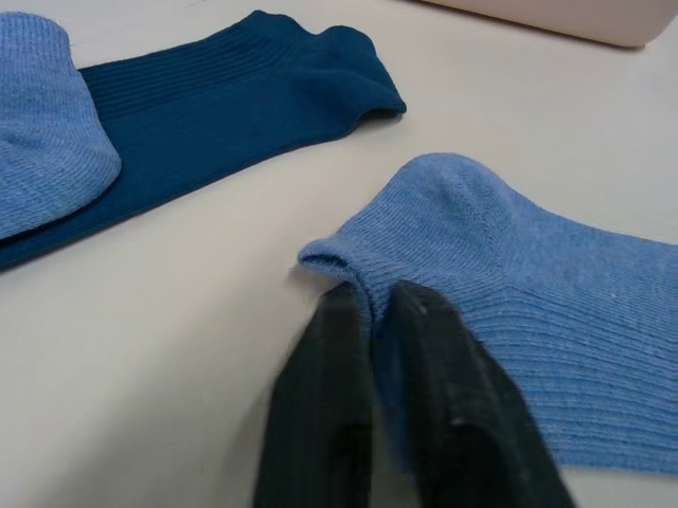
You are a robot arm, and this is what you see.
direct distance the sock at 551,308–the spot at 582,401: 25 millimetres
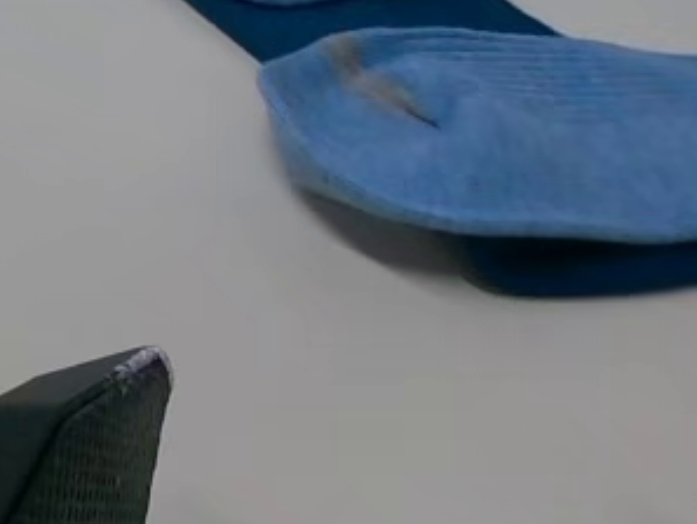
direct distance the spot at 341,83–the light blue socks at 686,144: 78 millimetres
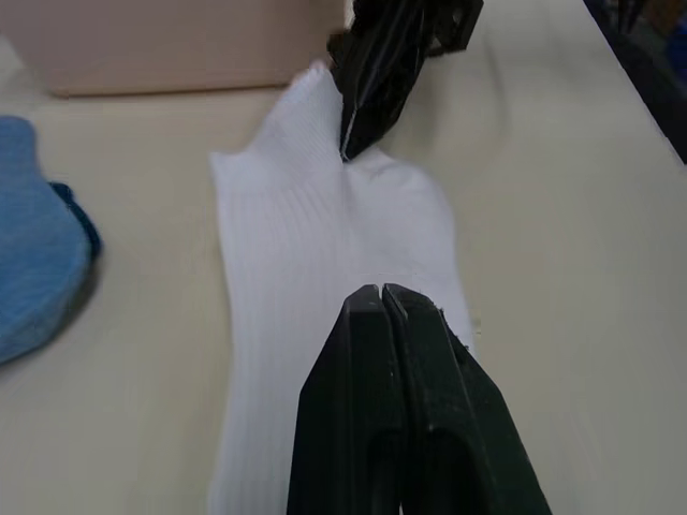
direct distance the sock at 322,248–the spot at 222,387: 56 millimetres
